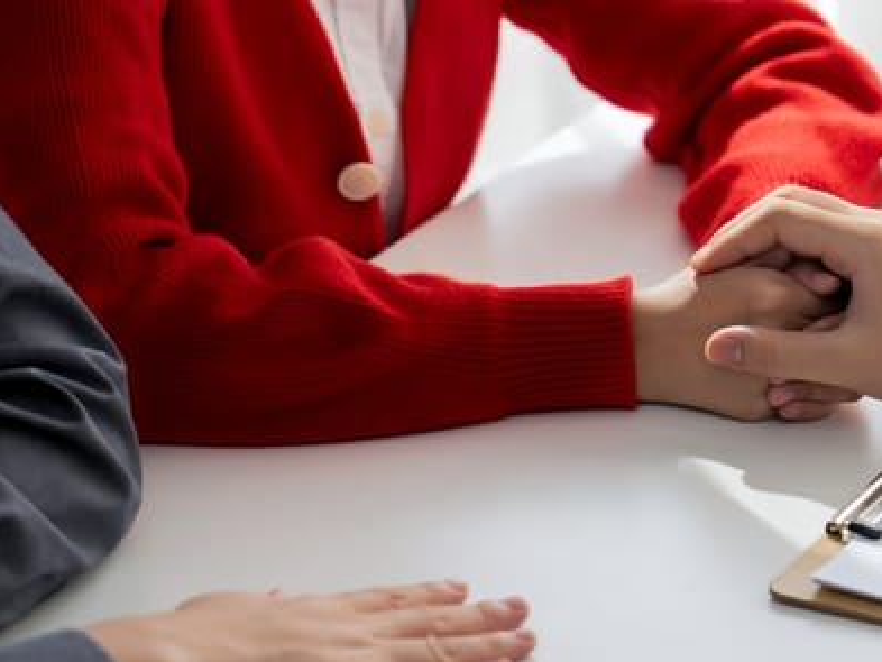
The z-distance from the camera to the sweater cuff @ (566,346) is 66.1 in.
